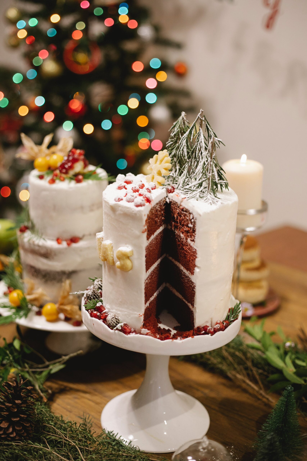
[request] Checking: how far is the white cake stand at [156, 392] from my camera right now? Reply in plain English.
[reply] Maybe 86 cm.
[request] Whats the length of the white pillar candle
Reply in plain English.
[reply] 10 cm, roughly.
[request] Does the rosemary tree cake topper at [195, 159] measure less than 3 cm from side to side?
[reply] nope
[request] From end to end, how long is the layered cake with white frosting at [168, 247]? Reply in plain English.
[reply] I'd guess 26 cm.
